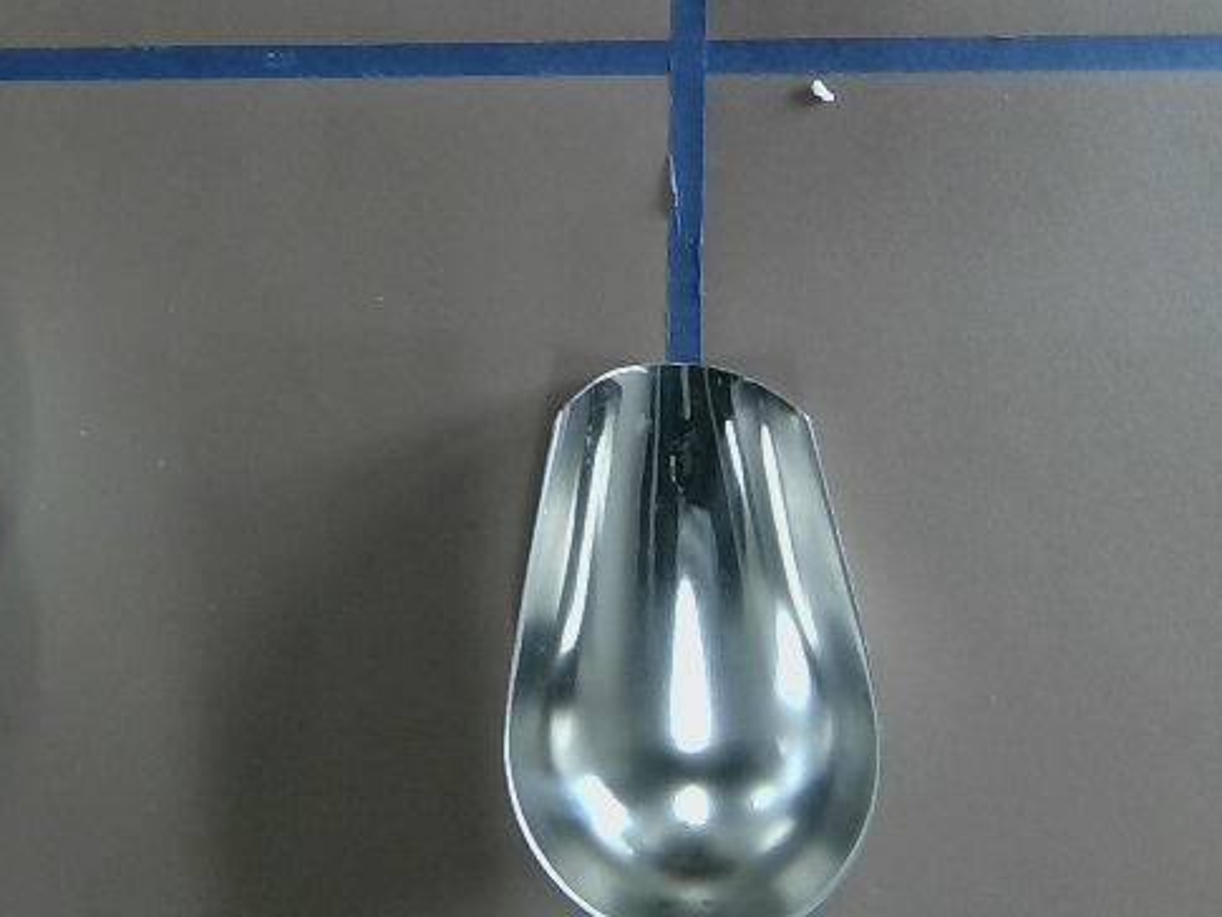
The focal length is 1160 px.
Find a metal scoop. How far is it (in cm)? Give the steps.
Pixel: (691, 641)
Endpoints: (517, 639), (862, 639)
Apparent size = 862 - 517 = 345 px
Physical size: about 9.4 cm
Distance from the camera = focal length * physical size / apparent size = 1160 * 9.4 / 345 = 31.6 cm
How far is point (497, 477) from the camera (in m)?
0.347
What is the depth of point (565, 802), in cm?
31.1
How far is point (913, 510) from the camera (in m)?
0.339
